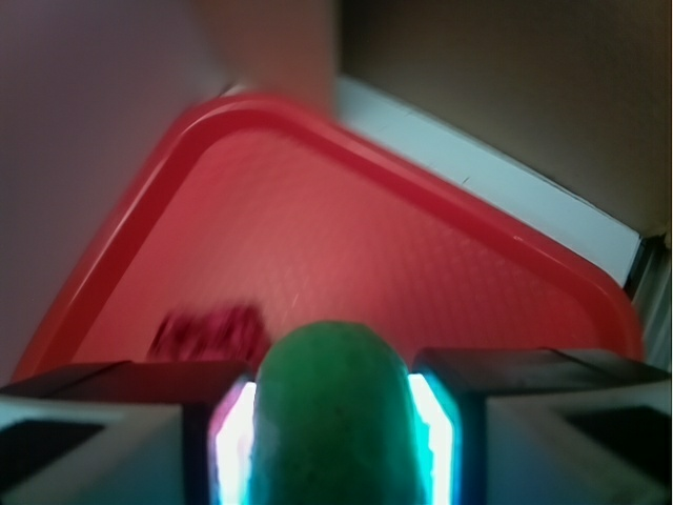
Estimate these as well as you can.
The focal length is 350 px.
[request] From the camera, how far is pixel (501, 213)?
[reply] 19.2 cm
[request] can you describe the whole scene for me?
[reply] a gripper is reaching over a red tray with raised, rounded edges, and a rounded green object sits between its fingers with bright light showing on both sides. a crumpled dark red item lies in the tray behind it. there's a brown surface and a white strip beyond the tray, and a blurry greyish surface on the left.
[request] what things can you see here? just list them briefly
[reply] a red tray, a rounded green object, a crumpled dark red item, gripper fingers
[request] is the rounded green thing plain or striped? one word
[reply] plain
